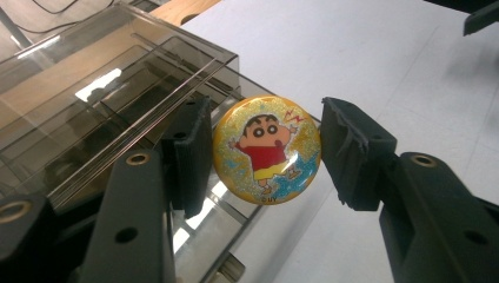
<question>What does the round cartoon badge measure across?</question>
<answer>approximately 4 cm</answer>
